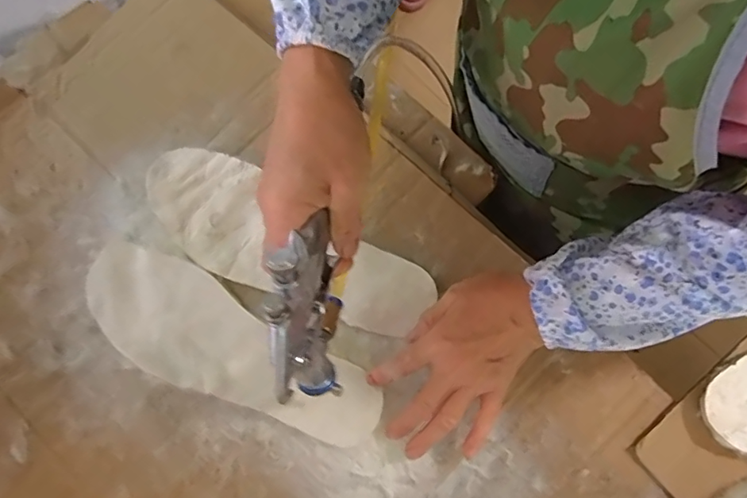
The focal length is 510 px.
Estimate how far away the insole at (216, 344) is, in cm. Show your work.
Edges: (86, 274), (379, 420)
True size: about 27.7 cm
Size in the image = sqrt((379 - 86)^2 + (420 - 274)^2) = 327 px
Depth = focal length * true size / size in the image = 510 * 27.7 / 327 = 43.2 cm
